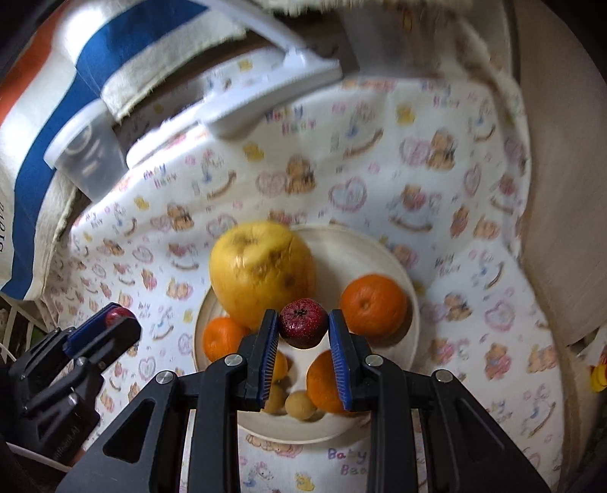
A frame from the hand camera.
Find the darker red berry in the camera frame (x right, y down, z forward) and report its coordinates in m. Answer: (0.000, 0.037, 0.113)
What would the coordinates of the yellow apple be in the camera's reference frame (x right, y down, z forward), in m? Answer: (-0.027, 0.012, 0.152)
